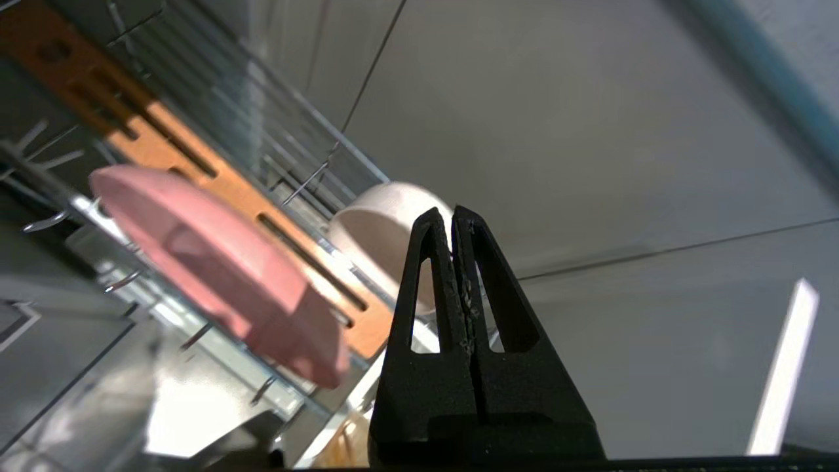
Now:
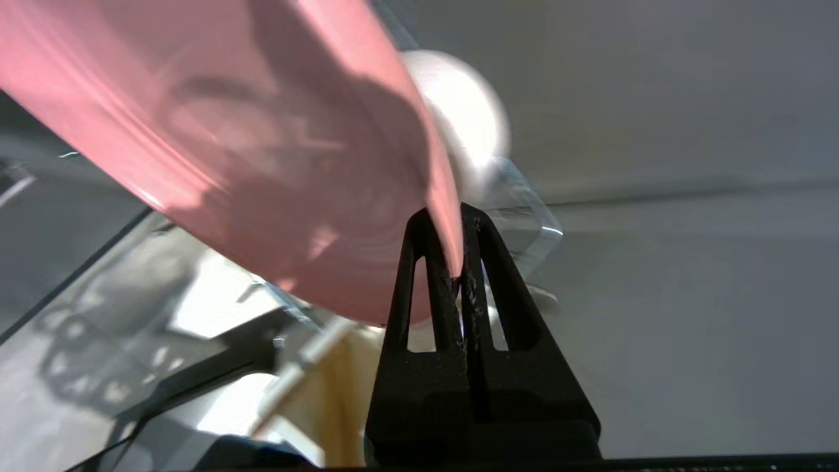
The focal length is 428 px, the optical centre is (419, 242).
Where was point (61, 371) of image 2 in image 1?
out of view
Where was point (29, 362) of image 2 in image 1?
out of view
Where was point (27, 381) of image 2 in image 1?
out of view
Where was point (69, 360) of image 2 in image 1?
out of view
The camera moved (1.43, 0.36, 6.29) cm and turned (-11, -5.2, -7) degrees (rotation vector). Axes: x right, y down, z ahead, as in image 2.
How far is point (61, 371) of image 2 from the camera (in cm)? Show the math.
Same point in image 1: out of view, so can't triangulate
Depth by eye ≈ 74.3 cm
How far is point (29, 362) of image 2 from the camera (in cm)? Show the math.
Same point in image 1: out of view, so can't triangulate
Depth by eye ≈ 72.6 cm
